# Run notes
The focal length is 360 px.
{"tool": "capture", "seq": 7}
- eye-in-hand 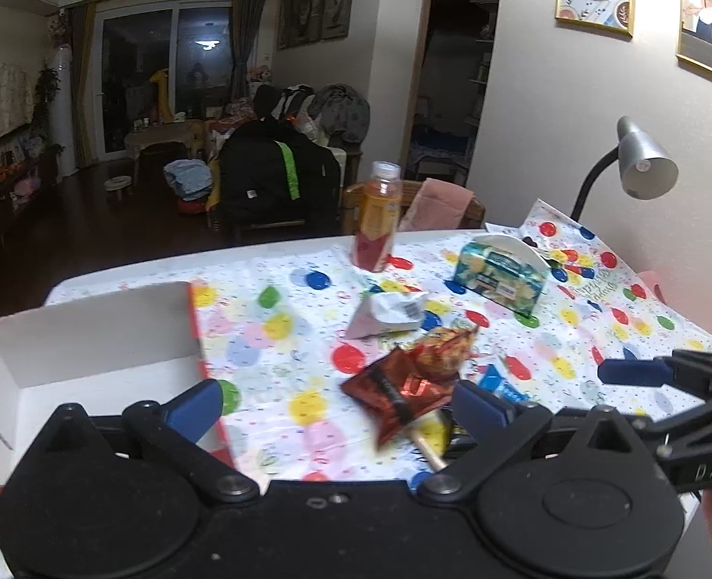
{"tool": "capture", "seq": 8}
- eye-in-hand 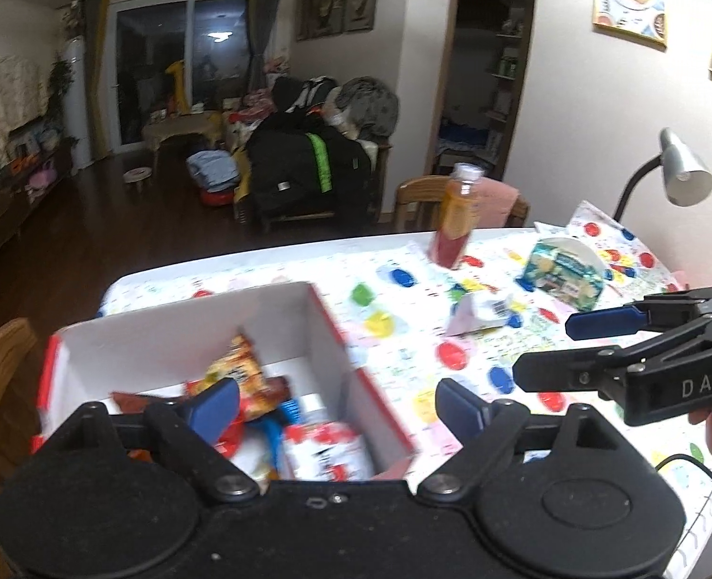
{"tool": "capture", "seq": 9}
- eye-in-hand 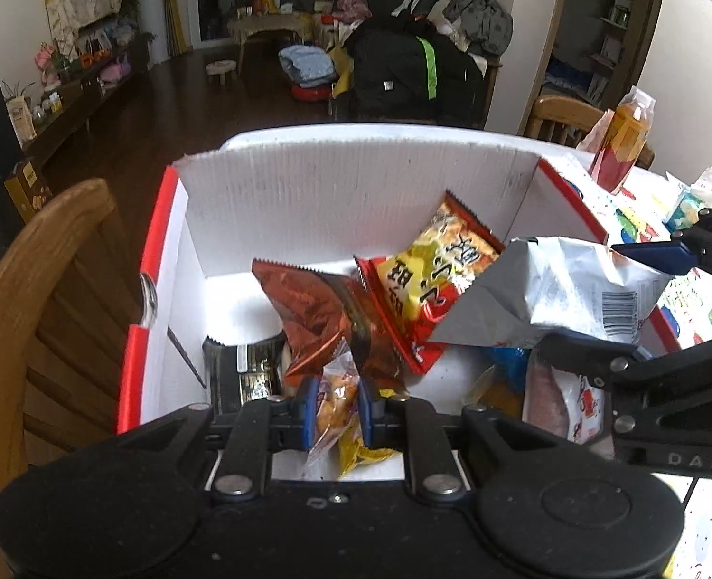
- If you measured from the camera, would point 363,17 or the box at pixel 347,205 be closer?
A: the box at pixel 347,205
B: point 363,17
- A: the box at pixel 347,205
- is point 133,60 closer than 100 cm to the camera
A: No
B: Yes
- A: No
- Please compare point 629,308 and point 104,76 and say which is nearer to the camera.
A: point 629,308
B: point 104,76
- A: point 629,308
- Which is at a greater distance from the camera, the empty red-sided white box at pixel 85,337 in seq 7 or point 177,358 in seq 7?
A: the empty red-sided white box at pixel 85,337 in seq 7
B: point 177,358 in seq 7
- B: point 177,358 in seq 7
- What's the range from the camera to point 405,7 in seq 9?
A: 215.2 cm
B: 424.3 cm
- A: 215.2 cm
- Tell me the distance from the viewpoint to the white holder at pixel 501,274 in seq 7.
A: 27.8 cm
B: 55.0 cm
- B: 55.0 cm
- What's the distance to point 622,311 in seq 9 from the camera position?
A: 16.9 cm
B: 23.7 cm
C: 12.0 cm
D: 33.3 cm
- C: 12.0 cm
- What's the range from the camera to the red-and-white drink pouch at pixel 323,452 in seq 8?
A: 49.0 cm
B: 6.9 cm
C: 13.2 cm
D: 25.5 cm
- D: 25.5 cm
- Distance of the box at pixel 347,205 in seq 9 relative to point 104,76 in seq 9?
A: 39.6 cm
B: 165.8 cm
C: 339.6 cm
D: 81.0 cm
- C: 339.6 cm
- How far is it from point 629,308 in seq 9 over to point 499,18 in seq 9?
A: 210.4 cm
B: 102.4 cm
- A: 210.4 cm
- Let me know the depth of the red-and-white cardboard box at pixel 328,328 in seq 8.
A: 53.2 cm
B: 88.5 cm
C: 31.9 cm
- C: 31.9 cm
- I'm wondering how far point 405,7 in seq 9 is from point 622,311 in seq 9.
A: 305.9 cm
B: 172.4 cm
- A: 305.9 cm
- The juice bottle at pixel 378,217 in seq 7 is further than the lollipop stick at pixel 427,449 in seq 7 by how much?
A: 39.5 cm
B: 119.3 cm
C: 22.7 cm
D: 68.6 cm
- C: 22.7 cm
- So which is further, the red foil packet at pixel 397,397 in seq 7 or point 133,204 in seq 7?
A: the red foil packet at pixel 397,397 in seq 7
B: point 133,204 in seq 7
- B: point 133,204 in seq 7
